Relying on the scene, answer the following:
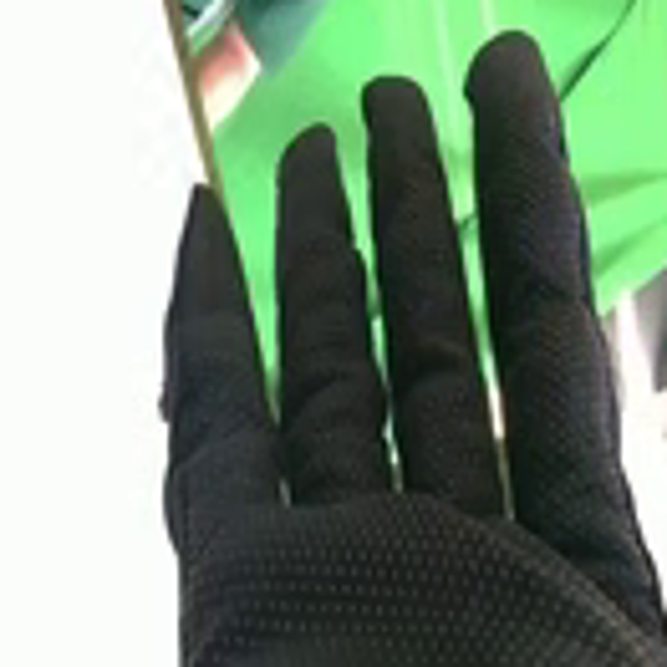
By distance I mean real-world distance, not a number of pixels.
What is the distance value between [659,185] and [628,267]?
5.20 inches

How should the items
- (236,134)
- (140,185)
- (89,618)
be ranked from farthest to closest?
(236,134)
(140,185)
(89,618)

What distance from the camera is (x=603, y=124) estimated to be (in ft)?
4.080

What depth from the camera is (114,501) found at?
270mm

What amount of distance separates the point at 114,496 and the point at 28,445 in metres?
0.056

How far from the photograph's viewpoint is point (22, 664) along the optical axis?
19.9 centimetres

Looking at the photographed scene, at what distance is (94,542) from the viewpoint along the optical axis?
9.83 inches

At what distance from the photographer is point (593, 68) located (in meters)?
1.225

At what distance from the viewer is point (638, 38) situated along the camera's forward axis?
1210 mm

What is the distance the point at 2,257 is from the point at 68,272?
41 mm

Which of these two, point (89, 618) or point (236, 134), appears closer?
point (89, 618)

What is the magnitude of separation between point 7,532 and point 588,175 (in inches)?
50.80

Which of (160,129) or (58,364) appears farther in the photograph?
(160,129)

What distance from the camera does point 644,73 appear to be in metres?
1.222

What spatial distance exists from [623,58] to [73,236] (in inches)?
49.69

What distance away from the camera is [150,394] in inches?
12.67

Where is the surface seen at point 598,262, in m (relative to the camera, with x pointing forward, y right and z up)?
(1.257, 0.603, 0.091)

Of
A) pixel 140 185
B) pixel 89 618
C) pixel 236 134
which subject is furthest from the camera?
pixel 236 134

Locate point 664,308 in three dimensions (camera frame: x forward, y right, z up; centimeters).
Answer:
(210.8, 127.5, 5.3)

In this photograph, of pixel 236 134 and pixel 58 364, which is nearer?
pixel 58 364

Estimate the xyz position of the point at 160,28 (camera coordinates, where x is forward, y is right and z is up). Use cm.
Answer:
(44.0, -13.0, 13.1)

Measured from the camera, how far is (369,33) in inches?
49.21

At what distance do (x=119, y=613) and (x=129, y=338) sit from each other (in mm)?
84
